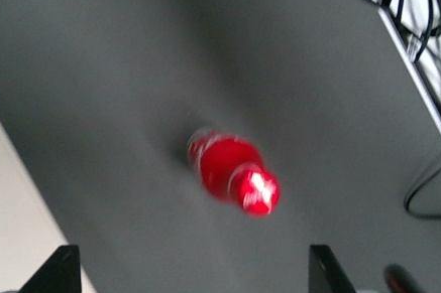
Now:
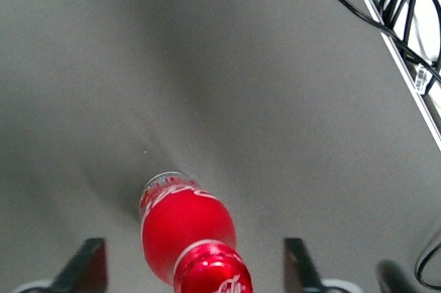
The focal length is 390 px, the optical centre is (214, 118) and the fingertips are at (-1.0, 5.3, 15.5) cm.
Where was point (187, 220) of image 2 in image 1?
[231, 153]
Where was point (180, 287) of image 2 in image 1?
[233, 191]
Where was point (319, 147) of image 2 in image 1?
[326, 106]
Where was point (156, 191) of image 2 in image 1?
[204, 138]
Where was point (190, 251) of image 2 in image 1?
[238, 170]
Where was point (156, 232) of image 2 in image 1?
[212, 163]
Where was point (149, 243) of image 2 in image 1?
[206, 173]
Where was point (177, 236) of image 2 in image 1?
[227, 163]
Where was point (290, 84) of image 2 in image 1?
[302, 55]
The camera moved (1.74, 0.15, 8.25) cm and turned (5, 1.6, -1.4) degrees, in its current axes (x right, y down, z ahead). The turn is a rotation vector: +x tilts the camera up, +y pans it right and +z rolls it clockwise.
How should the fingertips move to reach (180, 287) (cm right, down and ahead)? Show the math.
Same point in image 1: (233, 191)
Lens distortion: small
Without the rotation = (233, 191) rotated by (-5, -1.6, 1.4) degrees = (220, 227)
Disparity in y = 227 − 287 = -60 px
Pixels from centre = 227 − 118 = 109 px
Depth = (focal length × move down − pixels from centre × move ahead) / disparity = (390 × 0.15 − 109 × 8.25) / (-60) = (58.5 − 899.25) / (-60) = -840.75 / (-60) = 14.0 cm
Right of the camera = (x − centre x) × depth / focal length = (180 − 214) × 14.0 / 390 = -1.2 cm
Down from the camera = (y − centre y) × depth / focal length = (287 − 118) × 14.0 / 390 = 6.1 cm
Offset = (right, down, depth) − fingertips = (-1.2, 6.1, 14.0) − (-1.0, 5.3, 15.5) = (-0.2, 0.8, -1.5) cm
Is that point where the fingertips would close? yes
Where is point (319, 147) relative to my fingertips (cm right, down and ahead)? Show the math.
Same point in image 1: (326, 106)
Lens distortion: small
Without the rotation = (326, 106) rotated by (-5, -1.6, 1.4) degrees = (314, 143)
Disparity in x = 314 − 319 = -5 px, too small to triangulate
Depth ≈ 33.6 cm
Right of the camera = (x − centre x) × depth / focal length = (319 − 214) × 33.6 / 390 = 9.0 cm
Down from the camera = (y − centre y) × depth / focal length = (147 − 118) × 33.6 / 390 = 2.5 cm
Offset = (right, down, depth) − fingertips = (9.0, 2.5, 33.6) − (-1.0, 5.3, 15.5) = (10.0, -2.8, 18.1) cm
Is that point where the fingertips would close? no
